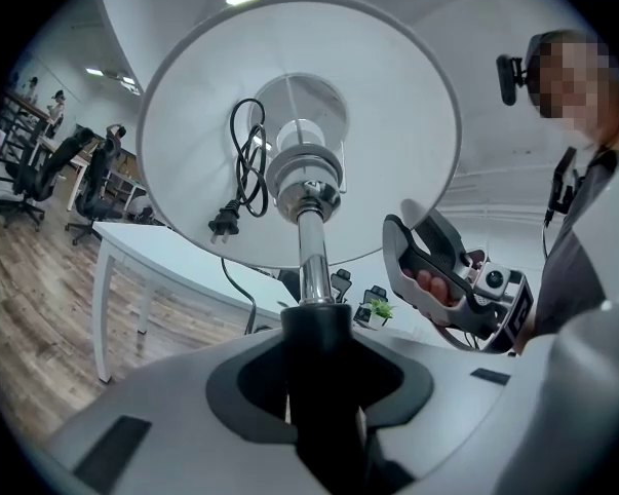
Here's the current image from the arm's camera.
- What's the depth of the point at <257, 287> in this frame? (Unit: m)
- 0.752 meters
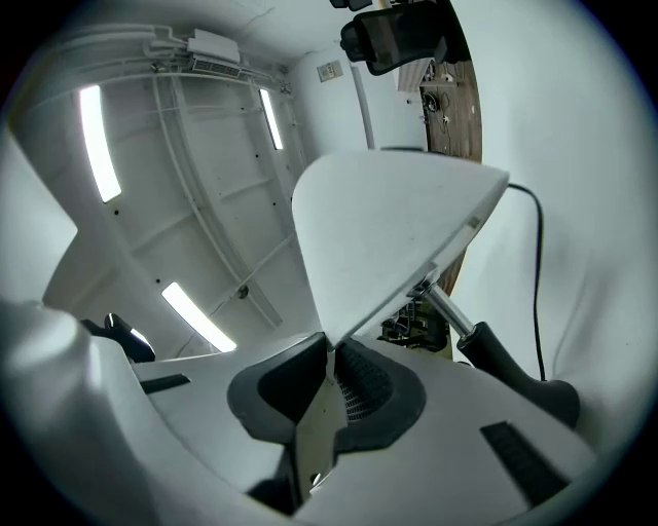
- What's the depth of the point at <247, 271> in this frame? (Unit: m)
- 2.696 meters
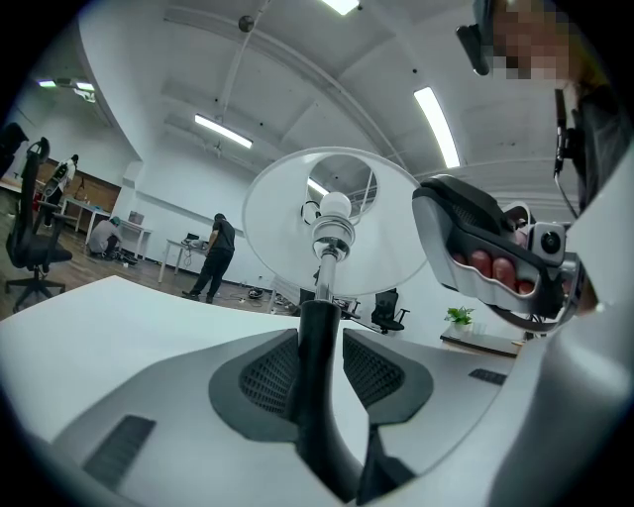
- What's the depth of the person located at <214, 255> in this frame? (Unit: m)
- 1.956 meters
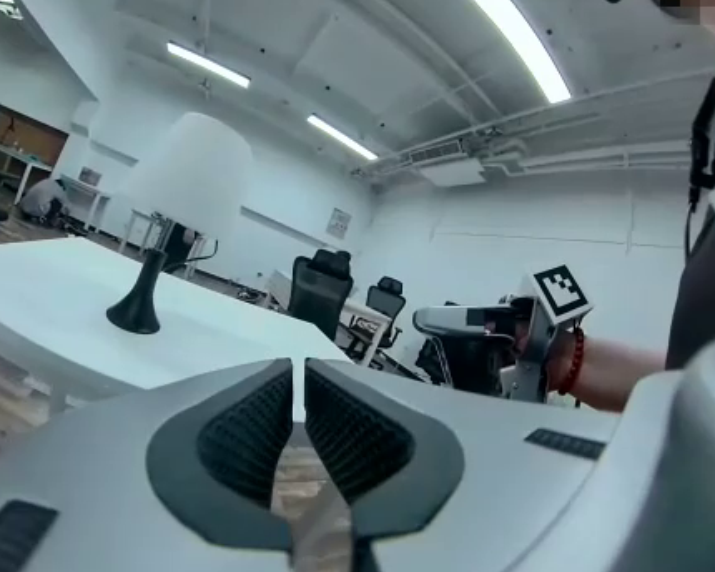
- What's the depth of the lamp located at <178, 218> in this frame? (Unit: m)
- 0.279 meters
